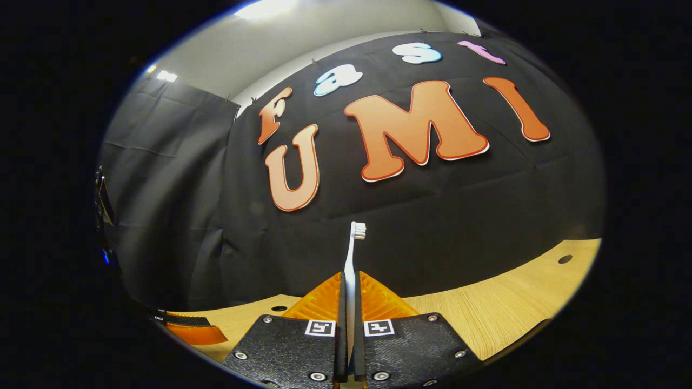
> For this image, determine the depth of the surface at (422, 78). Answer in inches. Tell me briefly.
Estimated at 15 in.
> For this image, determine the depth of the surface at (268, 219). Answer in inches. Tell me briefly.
Estimated at 25 in.
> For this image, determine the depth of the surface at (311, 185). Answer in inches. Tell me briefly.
Estimated at 21 in.
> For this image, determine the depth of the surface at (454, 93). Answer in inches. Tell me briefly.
Estimated at 13 in.
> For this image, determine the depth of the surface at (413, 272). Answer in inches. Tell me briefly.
Estimated at 15 in.
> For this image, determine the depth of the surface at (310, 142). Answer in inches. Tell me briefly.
Estimated at 22 in.
